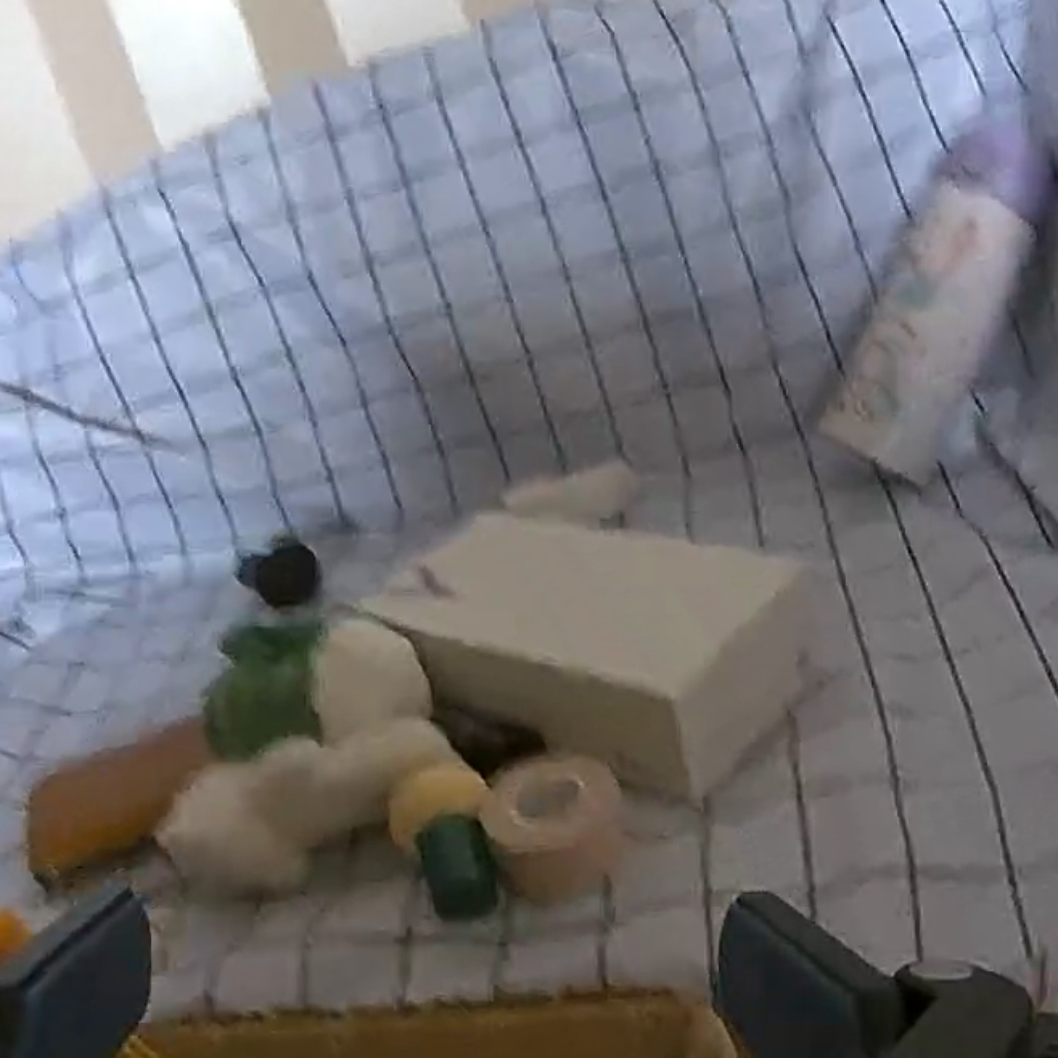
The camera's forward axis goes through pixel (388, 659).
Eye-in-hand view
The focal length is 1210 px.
Prompt: camera frame is x right, y up, z backward. where is the tape roll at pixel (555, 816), in centimetres?
Response: (3.9, -6.9, -41.0)

